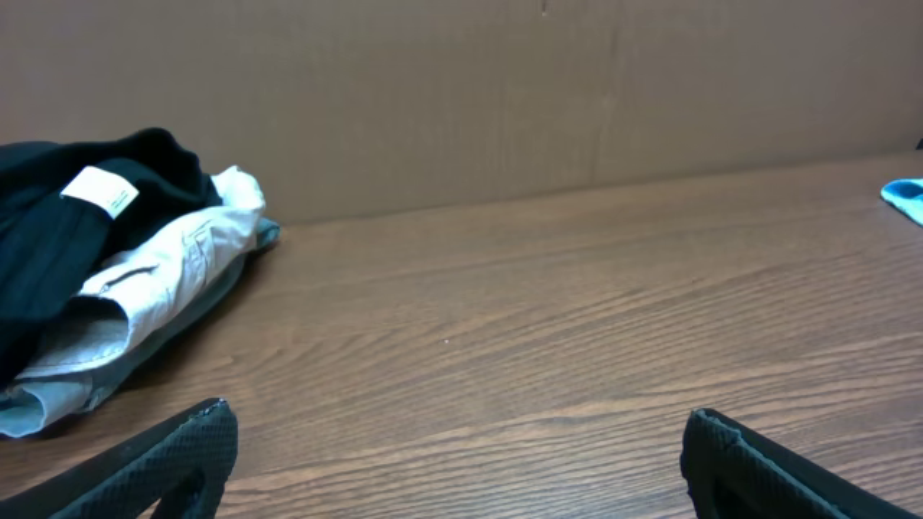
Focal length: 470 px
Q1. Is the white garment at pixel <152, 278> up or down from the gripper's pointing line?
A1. Down

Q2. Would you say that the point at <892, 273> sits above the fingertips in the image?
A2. Yes

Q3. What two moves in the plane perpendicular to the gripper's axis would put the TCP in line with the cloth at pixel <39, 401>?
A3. Left 263mm / down 133mm

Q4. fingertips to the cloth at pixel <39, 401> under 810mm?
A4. Yes

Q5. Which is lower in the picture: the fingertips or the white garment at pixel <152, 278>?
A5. The fingertips

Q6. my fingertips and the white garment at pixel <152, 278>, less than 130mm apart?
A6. No

